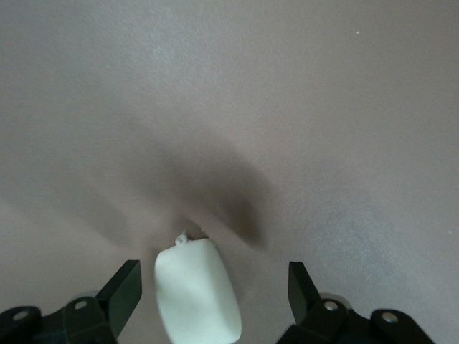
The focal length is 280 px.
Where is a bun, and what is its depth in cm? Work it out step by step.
Location: (197, 293)
Edge pixels: (158, 304), (230, 281)
Size in pixels = √((230 - 158)² + (304 - 281)²) = 76 px
True size ≈ 4.2 cm
Depth = focal length × true size / size in pixels = 280 × 4.2 / 76 = 15.5 cm
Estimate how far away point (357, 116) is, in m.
0.161
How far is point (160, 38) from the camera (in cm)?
15.1
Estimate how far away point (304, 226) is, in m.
0.172
